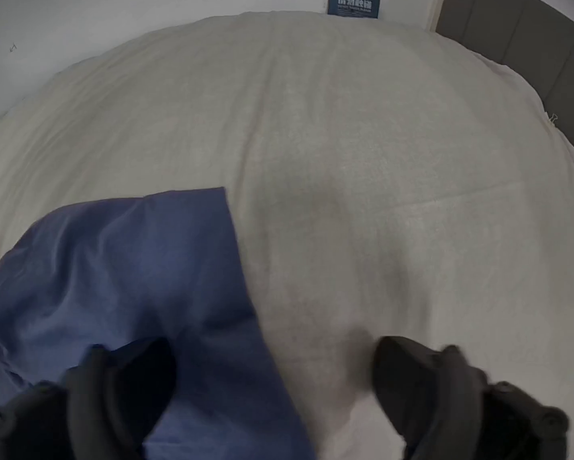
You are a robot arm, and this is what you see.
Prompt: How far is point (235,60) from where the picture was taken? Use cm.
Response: 21.1 cm

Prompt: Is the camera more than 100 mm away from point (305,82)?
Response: yes

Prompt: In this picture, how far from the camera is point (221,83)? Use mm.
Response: 184 mm

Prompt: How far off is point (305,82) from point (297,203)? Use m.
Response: 0.135 m

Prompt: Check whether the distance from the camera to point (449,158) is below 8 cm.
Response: no

